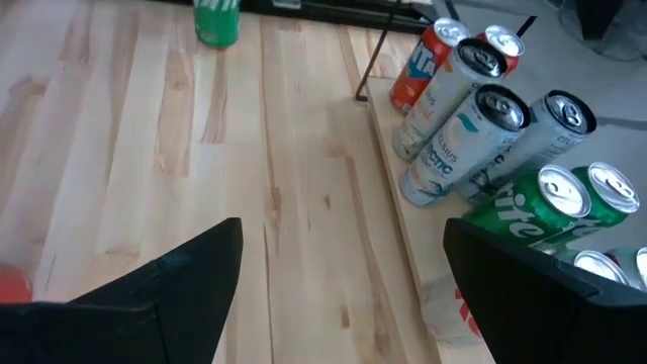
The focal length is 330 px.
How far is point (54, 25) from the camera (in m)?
0.465
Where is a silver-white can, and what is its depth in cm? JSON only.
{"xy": [472, 67], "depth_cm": 31.2}
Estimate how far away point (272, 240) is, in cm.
38.6
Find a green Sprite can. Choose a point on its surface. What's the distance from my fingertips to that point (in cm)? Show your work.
Where the fingertips would meet: pixel (353, 236), depth ≈ 10.9 cm
Green Sprite can: pixel (536, 207), depth ≈ 29.5 cm
Forward = object depth - fingertip depth = 29.5 - 10.9 = 18.6 cm
Right of the fingertips ≈ 18.4 cm
Down from the fingertips ≈ 0.7 cm
Distance = sqrt(forward^2 + right^2 + down^2) = sqrt(18.6^2 + 18.4^2 + 0.7^2) = 26.2 cm
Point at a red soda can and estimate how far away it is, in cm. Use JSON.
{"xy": [448, 31], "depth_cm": 38.5}
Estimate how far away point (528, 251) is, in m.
0.080
